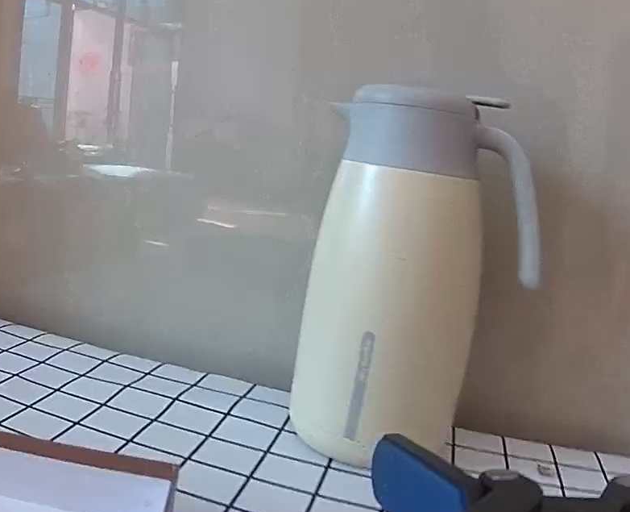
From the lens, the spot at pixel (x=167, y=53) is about 564mm away.
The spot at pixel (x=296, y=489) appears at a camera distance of 392mm.
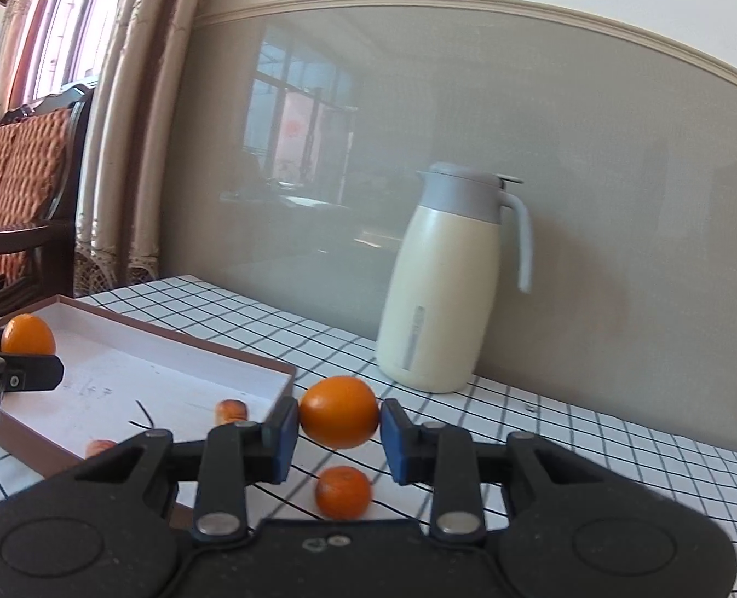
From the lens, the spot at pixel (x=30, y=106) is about 955mm away.
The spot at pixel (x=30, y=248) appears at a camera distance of 642mm.
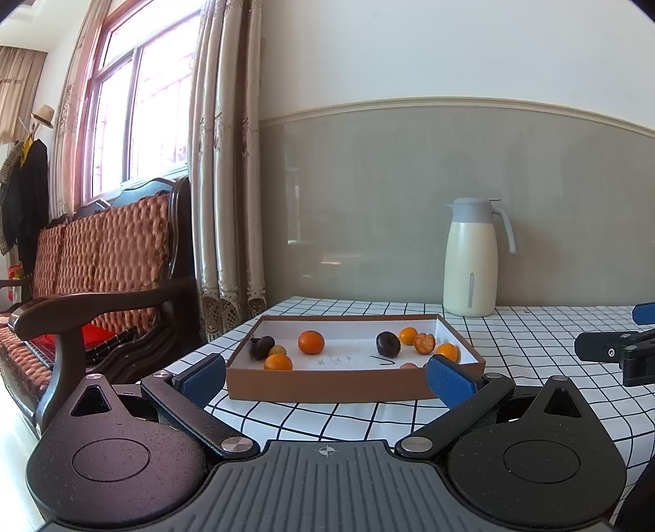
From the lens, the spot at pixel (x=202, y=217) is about 806mm away.
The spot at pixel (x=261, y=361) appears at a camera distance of 464mm.
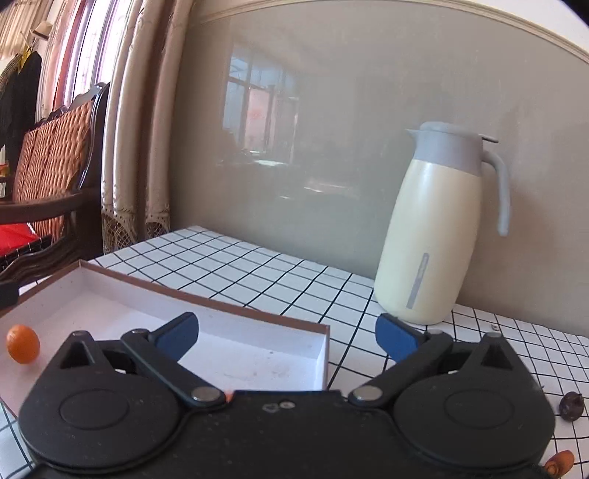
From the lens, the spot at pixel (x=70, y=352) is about 64mm away.
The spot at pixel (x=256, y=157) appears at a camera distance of 544mm.
